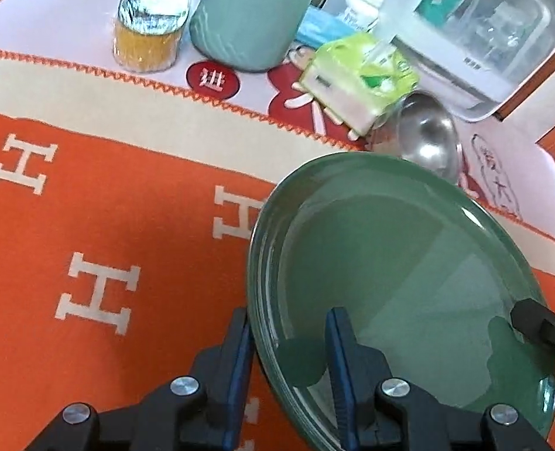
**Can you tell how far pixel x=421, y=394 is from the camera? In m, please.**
0.072m.

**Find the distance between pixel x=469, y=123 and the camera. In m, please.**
It's roughly 0.548m from the lens.

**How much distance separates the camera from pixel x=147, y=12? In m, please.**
0.279m or so.

